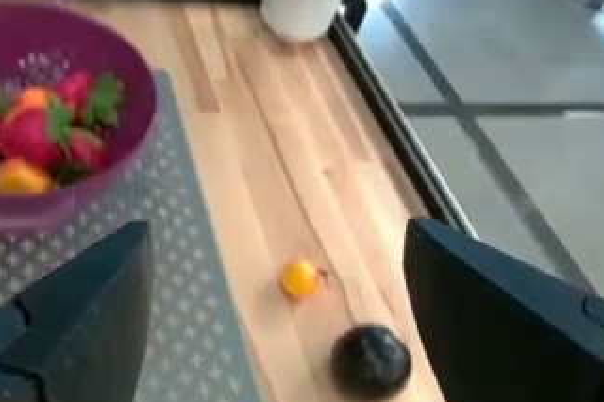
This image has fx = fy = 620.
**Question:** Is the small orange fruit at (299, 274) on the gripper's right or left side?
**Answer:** right

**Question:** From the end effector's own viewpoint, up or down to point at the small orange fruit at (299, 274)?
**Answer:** down

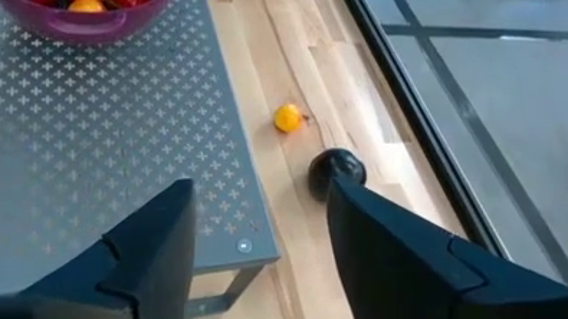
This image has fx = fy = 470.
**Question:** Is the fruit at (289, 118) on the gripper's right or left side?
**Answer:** right

